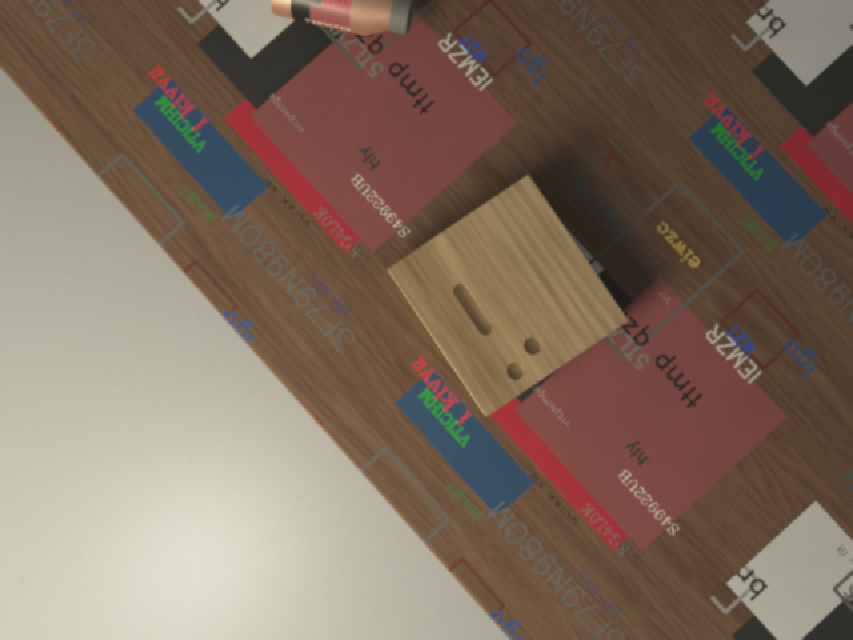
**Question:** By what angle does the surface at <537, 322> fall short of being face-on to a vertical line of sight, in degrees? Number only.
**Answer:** 0

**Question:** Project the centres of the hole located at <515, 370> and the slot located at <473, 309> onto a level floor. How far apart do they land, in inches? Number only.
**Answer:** 2

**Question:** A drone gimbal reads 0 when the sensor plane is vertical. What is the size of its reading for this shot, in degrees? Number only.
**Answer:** 88

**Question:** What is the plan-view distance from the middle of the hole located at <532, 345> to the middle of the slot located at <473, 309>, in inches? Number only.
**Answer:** 2

